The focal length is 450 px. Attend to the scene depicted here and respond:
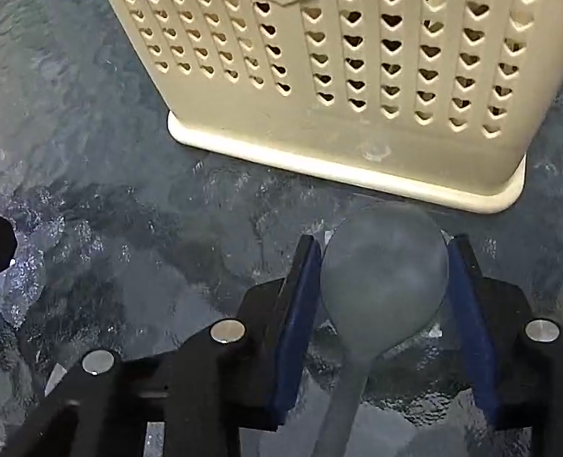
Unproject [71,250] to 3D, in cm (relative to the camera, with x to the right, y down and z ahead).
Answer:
(-8.1, 1.2, 15.7)

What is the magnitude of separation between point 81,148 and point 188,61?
0.08 m

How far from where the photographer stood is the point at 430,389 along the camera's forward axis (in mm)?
112

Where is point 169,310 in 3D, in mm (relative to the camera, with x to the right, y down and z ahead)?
(-36, 27, 139)

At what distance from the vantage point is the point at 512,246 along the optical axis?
125mm

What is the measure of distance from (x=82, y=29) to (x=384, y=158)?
202mm

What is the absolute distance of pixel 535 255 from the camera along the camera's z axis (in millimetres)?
122

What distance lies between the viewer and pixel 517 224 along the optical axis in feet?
0.42

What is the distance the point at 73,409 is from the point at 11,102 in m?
0.20

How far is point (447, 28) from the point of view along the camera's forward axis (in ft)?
0.26

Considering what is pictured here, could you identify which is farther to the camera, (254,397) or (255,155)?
(255,155)

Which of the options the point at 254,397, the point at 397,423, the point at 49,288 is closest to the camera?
the point at 254,397

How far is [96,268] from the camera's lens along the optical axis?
15.2 centimetres

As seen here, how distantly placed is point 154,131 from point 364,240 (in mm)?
100

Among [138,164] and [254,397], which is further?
[138,164]

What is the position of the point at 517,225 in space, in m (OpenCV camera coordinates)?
(0.074, 0.001, 0.128)

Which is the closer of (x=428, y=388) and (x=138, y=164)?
(x=428, y=388)

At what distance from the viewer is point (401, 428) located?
11.0 centimetres

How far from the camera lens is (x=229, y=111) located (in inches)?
5.68

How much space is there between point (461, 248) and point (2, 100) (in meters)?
0.24

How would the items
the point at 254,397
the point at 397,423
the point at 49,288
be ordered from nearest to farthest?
the point at 254,397 → the point at 397,423 → the point at 49,288

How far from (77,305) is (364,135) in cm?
11.5

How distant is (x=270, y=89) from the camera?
12.4 centimetres
